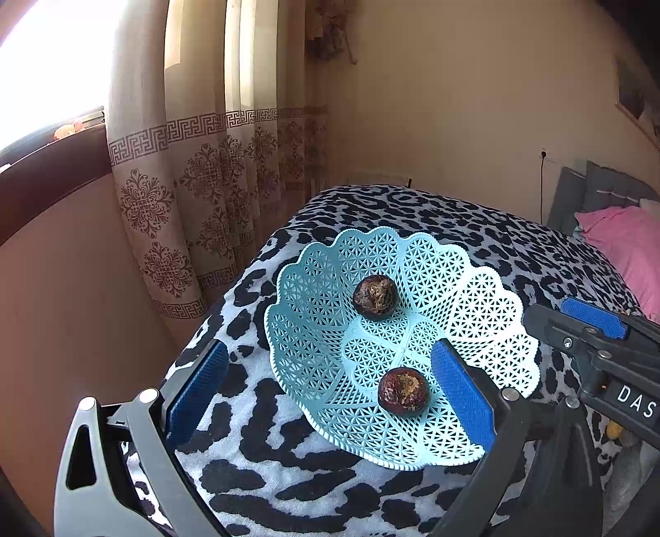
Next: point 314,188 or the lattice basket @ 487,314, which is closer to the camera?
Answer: lattice basket @ 487,314
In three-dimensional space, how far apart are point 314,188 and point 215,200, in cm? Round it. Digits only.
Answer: 112
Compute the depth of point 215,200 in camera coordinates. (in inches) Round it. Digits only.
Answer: 22
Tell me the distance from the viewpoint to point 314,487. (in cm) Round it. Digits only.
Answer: 11
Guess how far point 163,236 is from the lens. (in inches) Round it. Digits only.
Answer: 17
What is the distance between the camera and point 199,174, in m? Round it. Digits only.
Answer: 0.50
